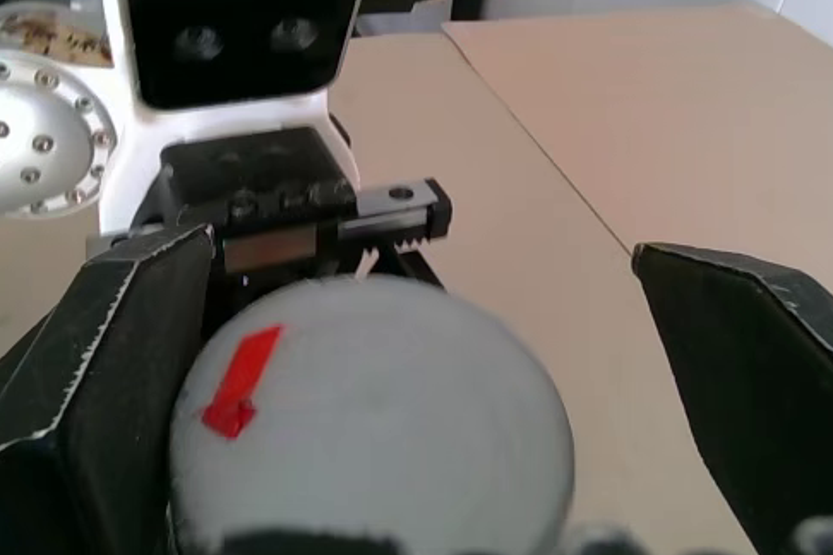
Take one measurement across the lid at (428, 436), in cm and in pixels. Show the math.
True size ≈ 4.7 cm
Edge pixels: (181, 391), (572, 463)
Size in pixels = √((572 - 181)² + (463 - 391)²) = 398 px
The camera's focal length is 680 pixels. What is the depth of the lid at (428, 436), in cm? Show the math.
Distance = focal length × true size / size in pixels = 680 × 4.7 / 398 = 8.0 cm
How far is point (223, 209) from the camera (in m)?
0.126
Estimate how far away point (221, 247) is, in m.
0.126
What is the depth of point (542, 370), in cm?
8.9
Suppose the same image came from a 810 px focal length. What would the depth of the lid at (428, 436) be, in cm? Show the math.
Distance = focal length × true size / size in pixels = 810 × 4.7 / 398 = 9.6 cm
